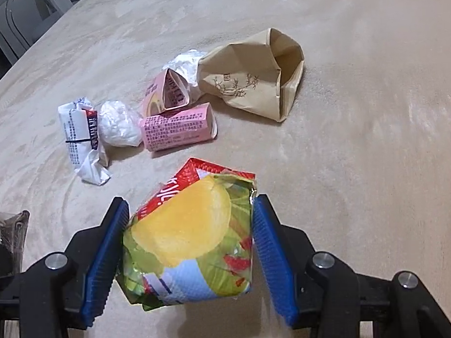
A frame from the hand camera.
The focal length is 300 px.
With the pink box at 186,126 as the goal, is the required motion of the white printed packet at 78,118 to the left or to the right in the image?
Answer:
right
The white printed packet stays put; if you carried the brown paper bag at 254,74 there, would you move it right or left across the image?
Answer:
left
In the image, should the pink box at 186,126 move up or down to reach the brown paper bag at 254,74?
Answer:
up
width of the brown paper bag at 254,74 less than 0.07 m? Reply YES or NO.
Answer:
NO
